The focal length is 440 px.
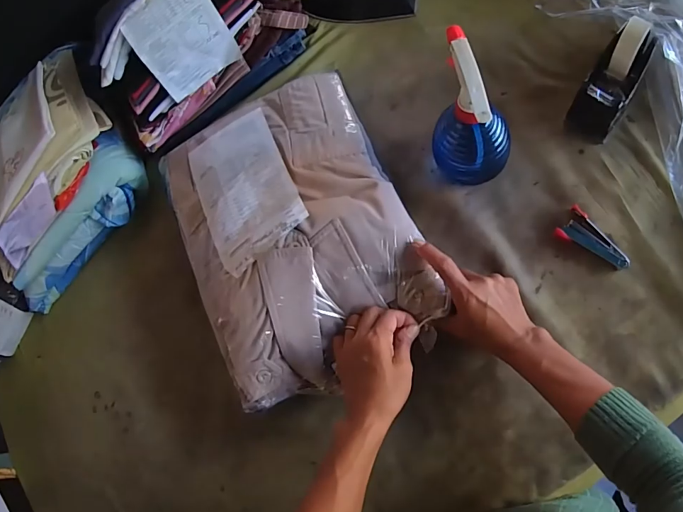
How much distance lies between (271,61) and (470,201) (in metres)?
0.343

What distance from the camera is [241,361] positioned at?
1.451ft

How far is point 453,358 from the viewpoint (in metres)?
0.453

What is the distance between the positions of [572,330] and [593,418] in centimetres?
13.5

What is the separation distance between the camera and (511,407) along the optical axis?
1.371 feet

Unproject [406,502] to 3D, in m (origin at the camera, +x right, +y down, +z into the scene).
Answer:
(0.059, 0.265, 0.415)

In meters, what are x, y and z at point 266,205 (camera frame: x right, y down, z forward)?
(-0.082, -0.054, 0.465)

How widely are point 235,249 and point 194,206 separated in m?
0.095

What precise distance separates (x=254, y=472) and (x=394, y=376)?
0.766 feet

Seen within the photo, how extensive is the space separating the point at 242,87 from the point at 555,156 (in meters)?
0.439

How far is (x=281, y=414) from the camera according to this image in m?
0.487

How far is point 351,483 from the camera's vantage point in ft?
1.085

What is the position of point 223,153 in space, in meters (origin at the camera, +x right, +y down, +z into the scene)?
(-0.144, -0.121, 0.496)

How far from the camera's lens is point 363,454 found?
34.8cm

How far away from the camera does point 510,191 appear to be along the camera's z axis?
1.567ft

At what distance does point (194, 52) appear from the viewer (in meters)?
0.498

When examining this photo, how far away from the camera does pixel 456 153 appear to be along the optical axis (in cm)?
44.4
